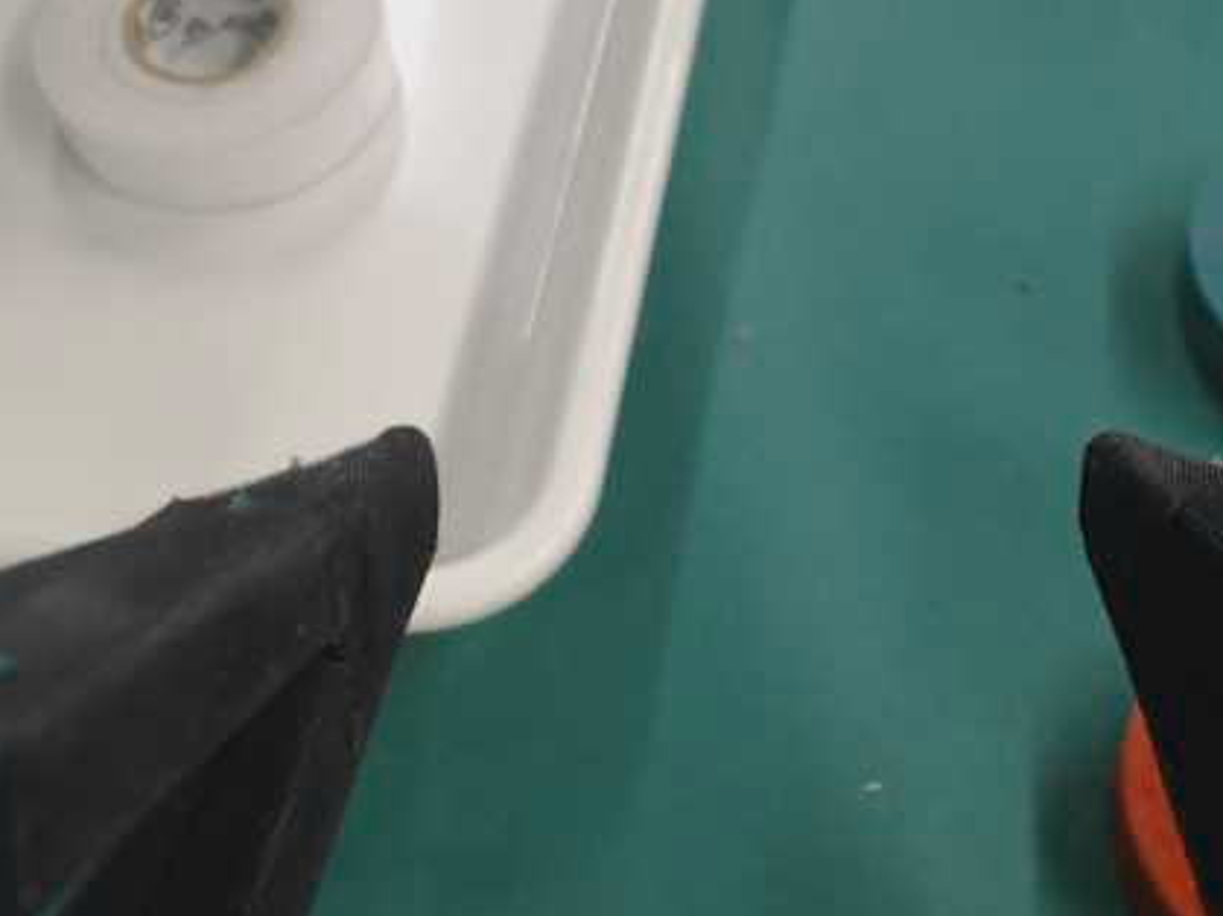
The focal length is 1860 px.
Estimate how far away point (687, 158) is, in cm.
42.0
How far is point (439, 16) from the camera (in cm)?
44.0
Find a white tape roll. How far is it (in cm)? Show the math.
Position in the image: (211, 51)
Endpoints: (45, 90), (383, 23)
Size in the image = sqrt((383 - 45)^2 + (90 - 23)^2) = 345 px
Actual size ≈ 7.3 cm
Depth = focal length * actual size / size in the image = 1860 * 7.3 / 345 = 39.4 cm
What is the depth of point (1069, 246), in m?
0.41
